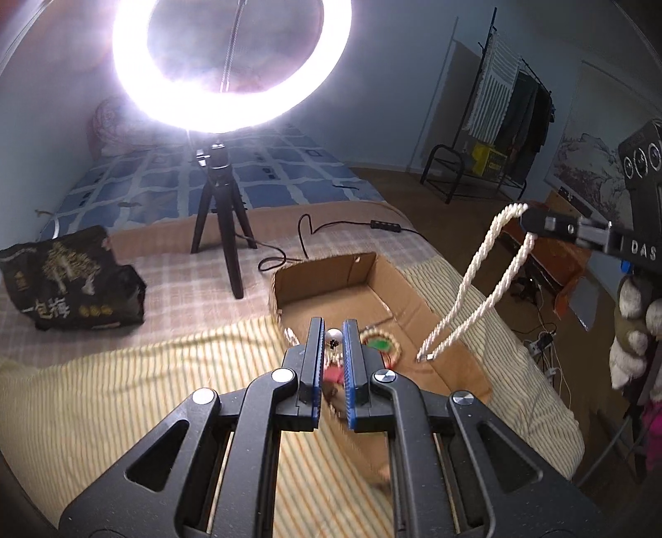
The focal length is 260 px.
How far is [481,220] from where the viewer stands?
67.55 inches

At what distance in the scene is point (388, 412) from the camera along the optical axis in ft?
0.221

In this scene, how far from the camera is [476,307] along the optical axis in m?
0.411

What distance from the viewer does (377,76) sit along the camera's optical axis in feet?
4.689

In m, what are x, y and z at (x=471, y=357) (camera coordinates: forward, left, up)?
(0.256, -0.167, -0.114)

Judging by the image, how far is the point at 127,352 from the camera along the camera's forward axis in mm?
221

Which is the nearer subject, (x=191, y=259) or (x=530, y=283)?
(x=191, y=259)

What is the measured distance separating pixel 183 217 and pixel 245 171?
0.302m

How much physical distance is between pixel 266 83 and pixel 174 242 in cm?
31.0

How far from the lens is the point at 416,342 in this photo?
326 millimetres

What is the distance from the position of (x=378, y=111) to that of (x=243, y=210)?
5.628ft

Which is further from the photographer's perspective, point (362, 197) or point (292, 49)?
point (362, 197)

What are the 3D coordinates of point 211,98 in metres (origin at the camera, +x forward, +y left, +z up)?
(0.207, 0.126, 0.172)

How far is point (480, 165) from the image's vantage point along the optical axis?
181.1cm

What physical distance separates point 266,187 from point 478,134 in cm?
183.6

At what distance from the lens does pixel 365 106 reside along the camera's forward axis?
5.176 ft

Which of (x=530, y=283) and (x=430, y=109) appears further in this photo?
(x=430, y=109)

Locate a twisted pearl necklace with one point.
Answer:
(476, 290)
